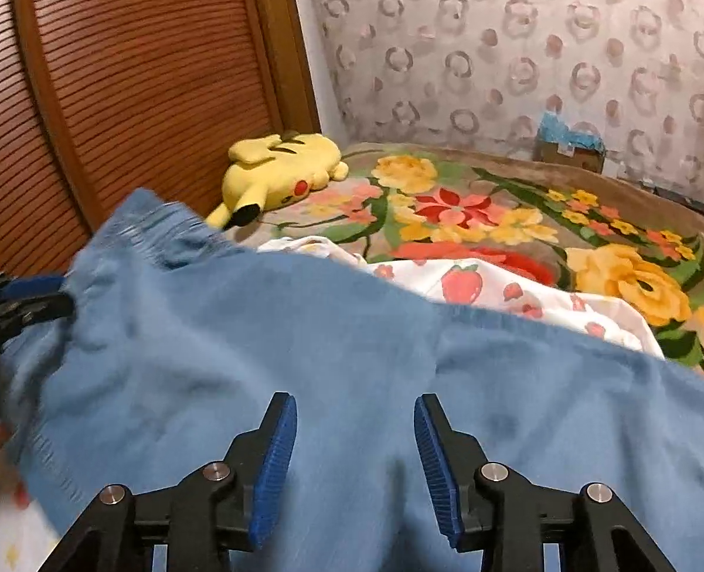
Operator: Compute the depth of the spot at pixel column 447, row 240 in camera coordinates. In inches, please.
Robot: about 33.2 inches
Operator: Need to know the nearer one: the spot at pixel column 428, row 197 or the spot at pixel column 339, row 144.
Robot: the spot at pixel column 428, row 197
Operator: Point to a slatted wooden wardrobe.
Robot: column 94, row 58
